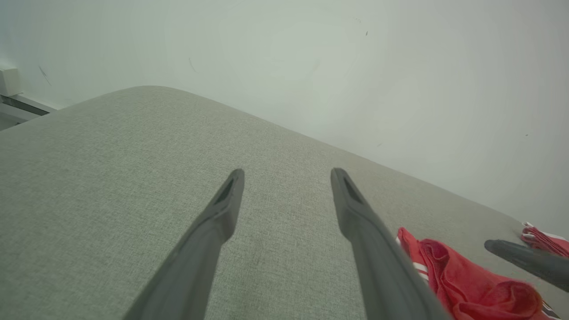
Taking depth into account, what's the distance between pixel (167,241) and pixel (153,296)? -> ~14.6 centimetres
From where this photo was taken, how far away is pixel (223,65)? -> The camera is 54.9 centimetres from pixel (223,65).
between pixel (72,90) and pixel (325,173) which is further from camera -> Pixel (72,90) is further.
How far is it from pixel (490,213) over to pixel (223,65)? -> Looks like 74.8 centimetres.
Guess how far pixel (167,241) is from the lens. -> About 17.5 centimetres.
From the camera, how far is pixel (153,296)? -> 4.9 centimetres from the camera.
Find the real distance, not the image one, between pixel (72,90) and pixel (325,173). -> Somewhere around 78.6 centimetres.
